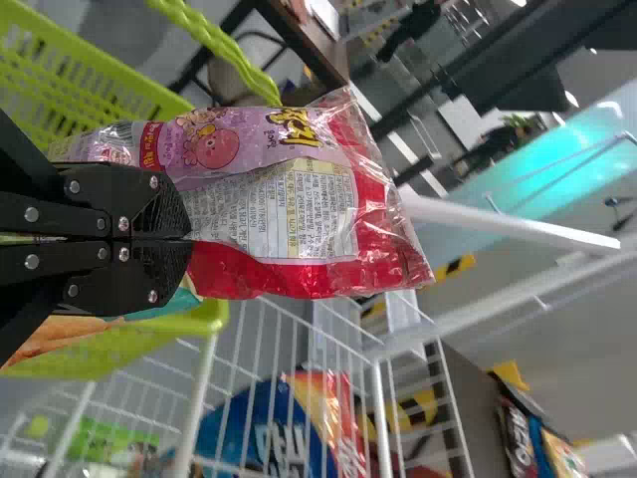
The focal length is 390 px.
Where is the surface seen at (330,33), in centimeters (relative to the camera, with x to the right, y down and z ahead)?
(2.6, -65.7, 125.6)

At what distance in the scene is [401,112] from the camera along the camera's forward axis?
1773 millimetres

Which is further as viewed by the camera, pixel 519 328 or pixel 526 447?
pixel 519 328

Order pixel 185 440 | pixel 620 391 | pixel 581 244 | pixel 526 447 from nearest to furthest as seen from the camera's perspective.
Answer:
pixel 185 440, pixel 581 244, pixel 526 447, pixel 620 391

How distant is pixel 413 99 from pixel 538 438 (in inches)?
53.73

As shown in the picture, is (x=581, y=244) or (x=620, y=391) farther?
(x=620, y=391)

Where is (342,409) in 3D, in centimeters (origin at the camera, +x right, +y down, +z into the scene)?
(2.3, 19.9, 44.8)

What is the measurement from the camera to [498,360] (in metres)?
1.546

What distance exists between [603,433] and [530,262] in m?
0.848

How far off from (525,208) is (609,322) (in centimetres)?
66.2

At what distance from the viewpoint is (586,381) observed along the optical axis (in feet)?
4.782

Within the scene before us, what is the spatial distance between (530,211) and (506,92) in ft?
1.902

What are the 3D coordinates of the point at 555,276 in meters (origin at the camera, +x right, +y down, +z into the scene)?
(0.252, 0.043, 0.422)

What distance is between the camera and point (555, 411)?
162.0cm

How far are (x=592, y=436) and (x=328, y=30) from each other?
2054mm

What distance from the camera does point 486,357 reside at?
156.9 centimetres

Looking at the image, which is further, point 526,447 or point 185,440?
point 526,447

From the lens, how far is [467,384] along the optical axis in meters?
1.205

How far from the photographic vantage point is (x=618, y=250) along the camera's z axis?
1.271 feet

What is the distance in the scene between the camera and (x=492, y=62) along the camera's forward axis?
1.583 metres

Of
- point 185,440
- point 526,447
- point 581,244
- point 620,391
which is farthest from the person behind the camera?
point 620,391

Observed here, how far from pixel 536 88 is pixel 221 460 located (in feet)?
5.677

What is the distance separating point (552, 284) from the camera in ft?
1.392
